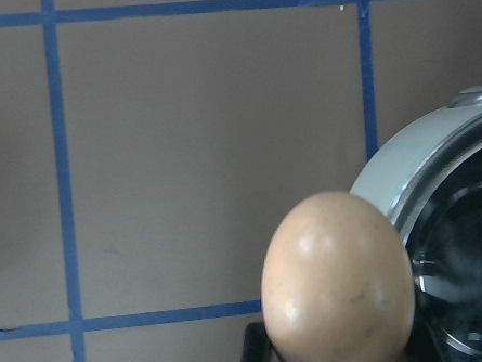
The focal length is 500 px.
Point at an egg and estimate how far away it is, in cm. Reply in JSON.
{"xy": [338, 284], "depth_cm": 13.8}
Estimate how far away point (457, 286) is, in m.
0.382
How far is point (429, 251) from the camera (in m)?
0.380
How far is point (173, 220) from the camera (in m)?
0.391
